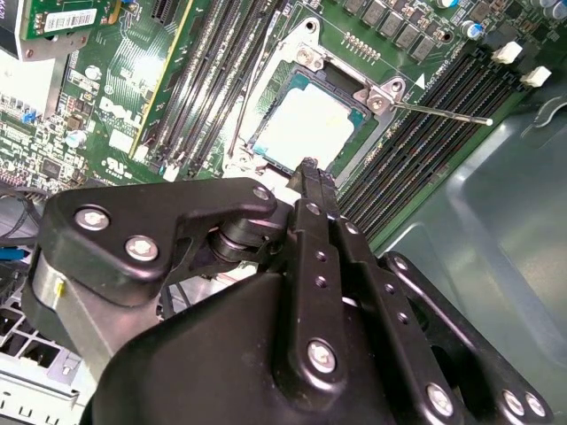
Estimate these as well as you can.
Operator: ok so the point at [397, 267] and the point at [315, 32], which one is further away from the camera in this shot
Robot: Ranking the point at [397, 267] and the point at [315, 32] by depth, the farther comes out as the point at [315, 32].
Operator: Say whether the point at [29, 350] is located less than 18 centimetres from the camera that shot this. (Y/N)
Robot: N
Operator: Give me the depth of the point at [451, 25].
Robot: In this image, the depth of the point at [451, 25] is roughly 17.3 centimetres.
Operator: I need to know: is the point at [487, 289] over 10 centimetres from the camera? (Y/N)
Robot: Y
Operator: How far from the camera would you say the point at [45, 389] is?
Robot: Seen from the camera, the point at [45, 389] lies at a depth of 23.2 centimetres.
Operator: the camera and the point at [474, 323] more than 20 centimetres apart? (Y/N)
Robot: N
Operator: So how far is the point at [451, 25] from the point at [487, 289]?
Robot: The point at [487, 289] lies at a distance from the point at [451, 25] of about 12.9 centimetres.
